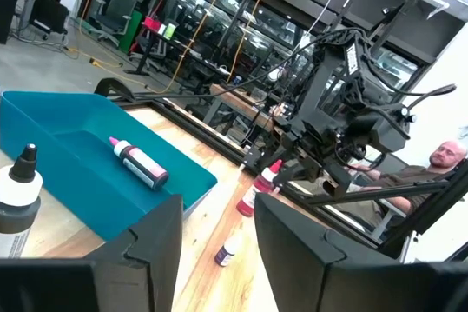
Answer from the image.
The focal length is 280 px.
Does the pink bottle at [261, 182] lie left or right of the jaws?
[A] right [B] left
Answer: A
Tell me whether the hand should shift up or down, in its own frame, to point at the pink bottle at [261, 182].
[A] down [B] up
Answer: A
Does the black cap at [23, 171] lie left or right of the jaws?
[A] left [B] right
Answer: A
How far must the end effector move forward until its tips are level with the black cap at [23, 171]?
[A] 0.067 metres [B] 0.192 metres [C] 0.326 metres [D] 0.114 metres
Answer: A
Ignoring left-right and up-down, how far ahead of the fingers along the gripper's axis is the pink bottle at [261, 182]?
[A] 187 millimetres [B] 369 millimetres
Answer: B
